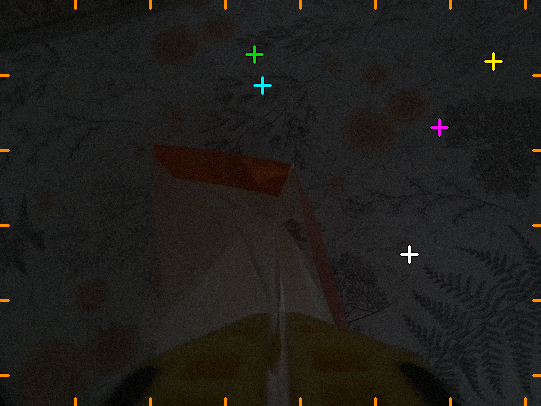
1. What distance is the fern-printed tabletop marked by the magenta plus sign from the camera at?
263 millimeters
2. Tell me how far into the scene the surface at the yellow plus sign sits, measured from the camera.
281 millimeters
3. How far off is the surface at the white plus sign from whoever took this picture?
235 millimeters
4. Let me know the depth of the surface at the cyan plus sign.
275 millimeters
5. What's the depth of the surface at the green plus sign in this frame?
283 millimeters
